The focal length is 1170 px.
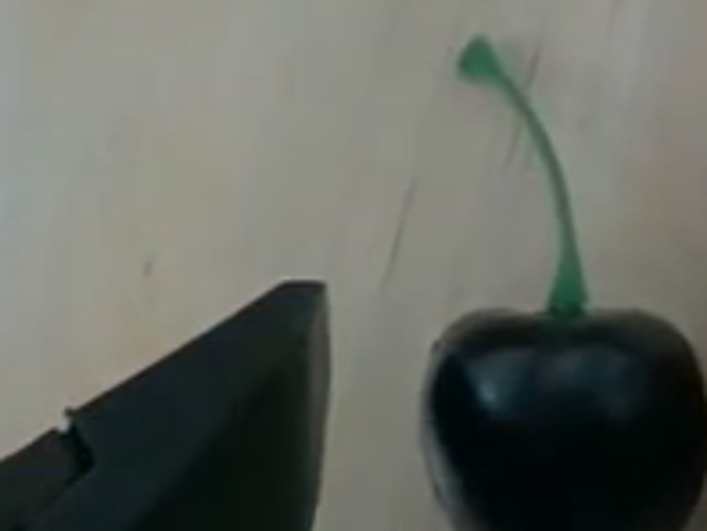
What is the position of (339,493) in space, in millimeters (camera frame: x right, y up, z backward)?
(-1, -23, -121)

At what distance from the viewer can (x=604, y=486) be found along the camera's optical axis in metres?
0.092

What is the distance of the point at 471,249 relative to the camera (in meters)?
0.119

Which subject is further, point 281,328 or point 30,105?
point 30,105

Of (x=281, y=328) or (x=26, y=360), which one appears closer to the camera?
(x=281, y=328)

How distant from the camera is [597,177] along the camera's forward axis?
0.378 feet

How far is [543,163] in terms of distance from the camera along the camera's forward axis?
117 millimetres

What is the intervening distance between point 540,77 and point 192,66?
0.040m

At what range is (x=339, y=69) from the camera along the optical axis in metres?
0.126

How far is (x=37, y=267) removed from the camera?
0.135m

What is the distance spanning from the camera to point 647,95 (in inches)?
4.50

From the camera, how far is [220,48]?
13.1 cm

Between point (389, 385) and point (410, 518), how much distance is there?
0.043ft

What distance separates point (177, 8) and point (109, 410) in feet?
0.213

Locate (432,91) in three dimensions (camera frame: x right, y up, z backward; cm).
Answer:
(0.9, 1.9, -12.2)

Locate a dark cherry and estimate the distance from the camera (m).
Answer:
(565, 446), 0.092 m

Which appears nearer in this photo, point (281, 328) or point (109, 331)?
point (281, 328)

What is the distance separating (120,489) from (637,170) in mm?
64
